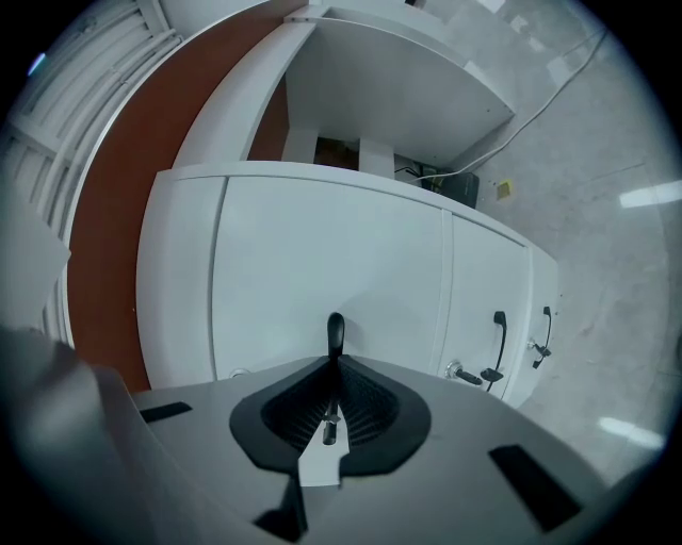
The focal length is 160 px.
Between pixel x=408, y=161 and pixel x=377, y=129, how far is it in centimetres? ~23 centimetres
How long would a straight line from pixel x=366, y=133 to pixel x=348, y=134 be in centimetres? ~7 centimetres
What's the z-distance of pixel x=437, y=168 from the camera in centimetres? ~62 centimetres
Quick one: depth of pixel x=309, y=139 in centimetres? ~50 centimetres
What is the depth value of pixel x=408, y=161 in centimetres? ~61 centimetres
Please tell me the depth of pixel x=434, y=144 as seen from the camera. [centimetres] ~48 centimetres
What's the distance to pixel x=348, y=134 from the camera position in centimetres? ~51 centimetres
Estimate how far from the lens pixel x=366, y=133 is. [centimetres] ~50 centimetres
